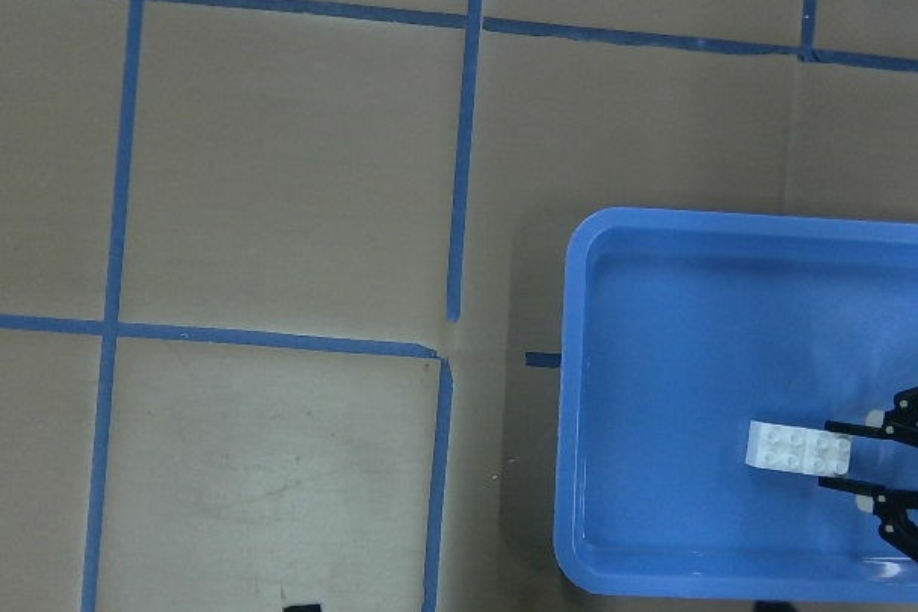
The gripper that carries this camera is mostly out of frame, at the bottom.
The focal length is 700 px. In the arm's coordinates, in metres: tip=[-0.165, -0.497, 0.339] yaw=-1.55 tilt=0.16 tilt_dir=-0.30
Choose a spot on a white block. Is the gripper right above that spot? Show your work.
White block: at (804, 451)
Where the gripper would land: (484, 458)
Gap right in the picture ≈ 0.228 m
Gap up in the picture ≈ 0.002 m
Picture right, in the arm's axes = (cos(yaw), sin(yaw)) = (cos(-1.55), sin(-1.55)) = (0.021, -1.000)
Picture up, in the arm's axes = (-sin(yaw), cos(yaw)) = (1.000, 0.021)
Move = gap right × picture right + gap up × picture up = 0.228 × (0.021, -1.000) + 0.002 × (1.000, 0.021) = (0.007, -0.228) m
New position = tip + move = (-0.165, -0.497) + (0.007, -0.228) = (-0.158, -0.725) m
Length of the move = √(0.007² + (-0.228)²) = 0.228 m
Lined up (within 0.02 m)? 0.228 ≥ 0.02, so no
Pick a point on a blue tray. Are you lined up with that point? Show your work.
Blue tray: at (710, 322)
Where the gripper would land: (484, 458)
Gap right in the picture ≈ 0.169 m
Gap up in the picture ≈ 0.097 m
Picture right, in the arm's axes = (cos(yaw), sin(yaw)) = (cos(-1.55), sin(-1.55)) = (0.021, -1.000)
Picture up, in the arm's axes = (-sin(yaw), cos(yaw)) = (1.000, 0.021)
Move = gap right × picture right + gap up × picture up = 0.169 × (0.021, -1.000) + 0.097 × (1.000, 0.021) = (0.101, -0.167) m
New position = tip + move = (-0.165, -0.497) + (0.101, -0.167) = (-0.064, -0.664) m
Length of the move = √(0.101² + (-0.167)²) = 0.195 m
Lined up (within 0.02 m)? 0.195 ≥ 0.02, so no
